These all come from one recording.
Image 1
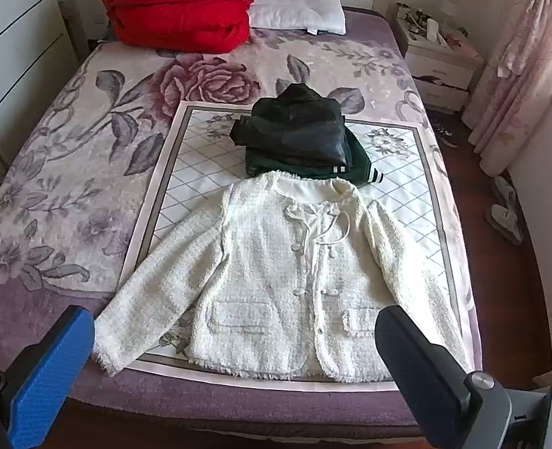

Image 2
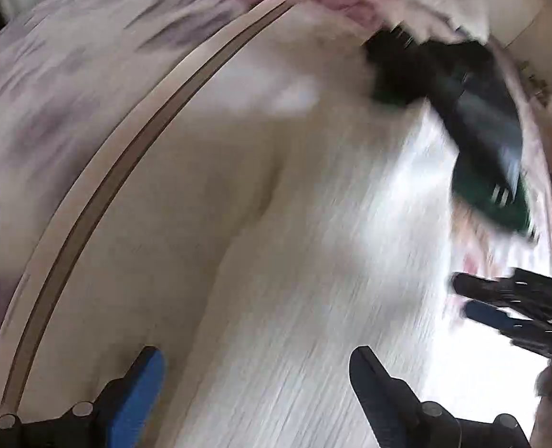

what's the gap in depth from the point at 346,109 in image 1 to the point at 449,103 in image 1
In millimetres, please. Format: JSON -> {"result_mm": 674}
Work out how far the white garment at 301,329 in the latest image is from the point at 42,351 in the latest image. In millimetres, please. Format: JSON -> {"result_mm": 239}
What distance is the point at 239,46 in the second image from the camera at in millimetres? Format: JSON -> {"result_mm": 368}
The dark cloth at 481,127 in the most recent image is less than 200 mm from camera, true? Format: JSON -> {"result": false}
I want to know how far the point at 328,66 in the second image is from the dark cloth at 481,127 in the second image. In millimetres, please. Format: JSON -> {"result_mm": 237}
